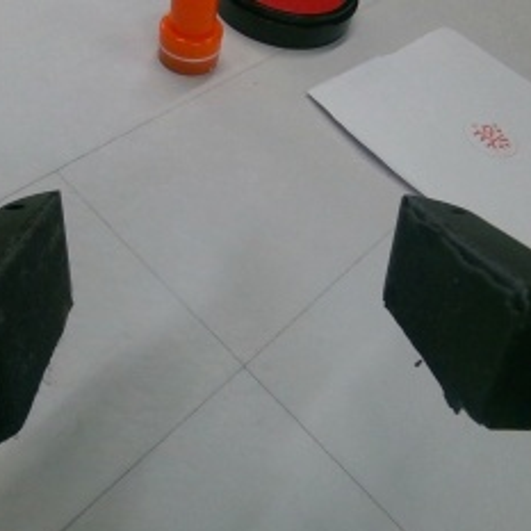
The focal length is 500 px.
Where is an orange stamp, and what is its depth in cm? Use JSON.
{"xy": [190, 35], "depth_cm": 19.3}
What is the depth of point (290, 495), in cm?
12.4
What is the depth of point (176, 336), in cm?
14.2
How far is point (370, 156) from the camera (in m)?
0.193
